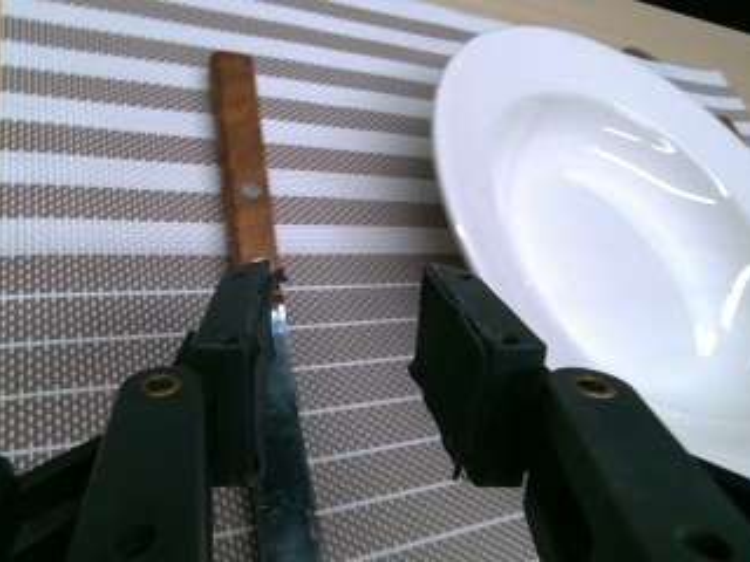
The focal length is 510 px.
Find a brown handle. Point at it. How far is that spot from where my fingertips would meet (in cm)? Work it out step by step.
Where the fingertips would meet: at (348, 315), depth ≈ 11.4 cm
Brown handle: at (233, 85), depth ≈ 17.3 cm
Ahead = object depth - fingertip depth = 17.3 - 11.4 = 5.9 cm
Right of the fingertips ≈ -3.4 cm
Down from the fingertips ≈ -7.4 cm
Distance = √(ahead² + right² + down²) = √(5.9² + (-3.4)² + (-7.4)²) = 10.1 cm
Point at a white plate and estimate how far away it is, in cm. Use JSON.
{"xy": [626, 221], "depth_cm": 22.5}
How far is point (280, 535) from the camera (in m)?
0.119
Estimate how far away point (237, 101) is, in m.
0.170
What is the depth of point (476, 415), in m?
0.076
